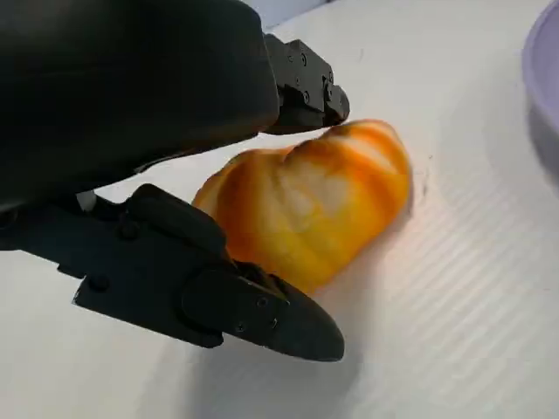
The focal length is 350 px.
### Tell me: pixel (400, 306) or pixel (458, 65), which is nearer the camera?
Pixel (400, 306).

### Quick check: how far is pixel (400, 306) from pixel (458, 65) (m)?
0.176 meters.

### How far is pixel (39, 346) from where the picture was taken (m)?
0.248 meters.

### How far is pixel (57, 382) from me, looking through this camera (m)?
0.214 meters.

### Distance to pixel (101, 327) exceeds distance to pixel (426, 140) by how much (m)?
0.037 meters.

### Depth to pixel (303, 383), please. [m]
0.138 meters.

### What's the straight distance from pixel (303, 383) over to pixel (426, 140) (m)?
0.143 meters.

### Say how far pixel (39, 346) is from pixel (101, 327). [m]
0.062 meters.

